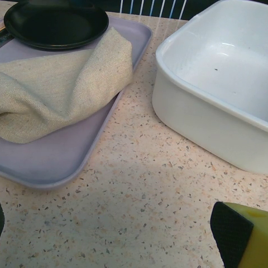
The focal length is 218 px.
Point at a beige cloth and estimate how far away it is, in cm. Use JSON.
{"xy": [36, 89], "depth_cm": 23.7}
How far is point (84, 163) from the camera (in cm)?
18.2
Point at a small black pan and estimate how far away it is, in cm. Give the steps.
Pixel: (57, 23)
Edge pixels: (5, 25), (107, 25)
Size in the image = 107 − 5 = 102 px
True size ≈ 14.9 cm
Depth = focal length × true size / size in the image = 218 × 14.9 / 102 = 31.8 cm
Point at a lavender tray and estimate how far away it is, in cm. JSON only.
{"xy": [53, 162], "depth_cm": 18.5}
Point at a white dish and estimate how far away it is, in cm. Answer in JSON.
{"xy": [227, 95], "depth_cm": 26.5}
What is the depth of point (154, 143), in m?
0.212
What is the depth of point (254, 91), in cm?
27.3
